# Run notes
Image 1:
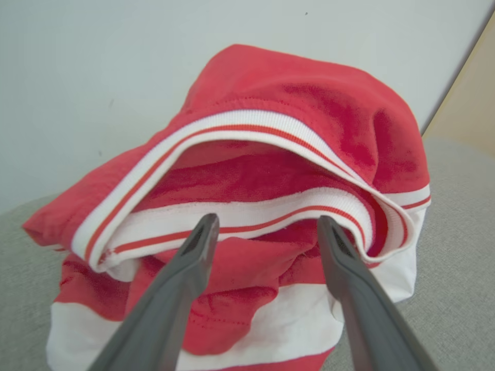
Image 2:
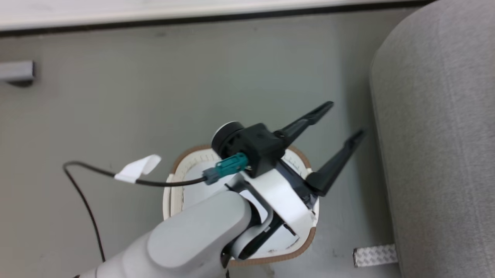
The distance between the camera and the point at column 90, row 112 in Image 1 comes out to 437 millimeters.
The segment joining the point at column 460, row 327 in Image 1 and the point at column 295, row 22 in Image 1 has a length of 544 millimeters.
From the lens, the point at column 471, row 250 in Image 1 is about 202 millimeters away.
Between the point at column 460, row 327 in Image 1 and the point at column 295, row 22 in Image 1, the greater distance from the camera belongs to the point at column 295, row 22 in Image 1.
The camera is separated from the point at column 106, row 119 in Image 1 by 454 millimeters.
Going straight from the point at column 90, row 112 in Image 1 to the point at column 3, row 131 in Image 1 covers 120 millimeters.
